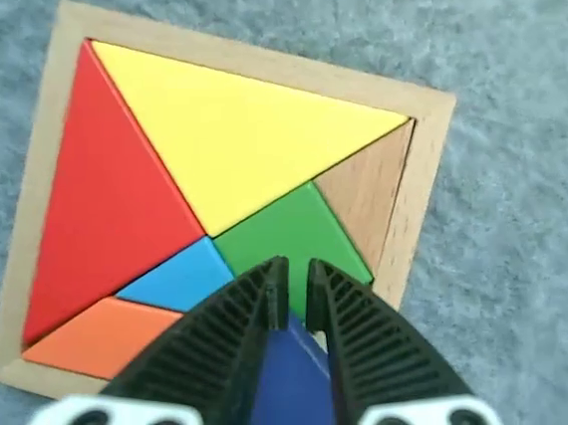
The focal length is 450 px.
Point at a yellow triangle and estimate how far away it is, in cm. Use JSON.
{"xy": [240, 136], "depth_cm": 13.3}
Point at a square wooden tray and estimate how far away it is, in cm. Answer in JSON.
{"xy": [425, 181], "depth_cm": 13.3}
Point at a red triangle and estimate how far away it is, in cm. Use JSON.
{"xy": [101, 206], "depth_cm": 13.6}
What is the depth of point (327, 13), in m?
0.140
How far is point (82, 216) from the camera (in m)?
0.137
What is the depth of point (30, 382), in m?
0.143
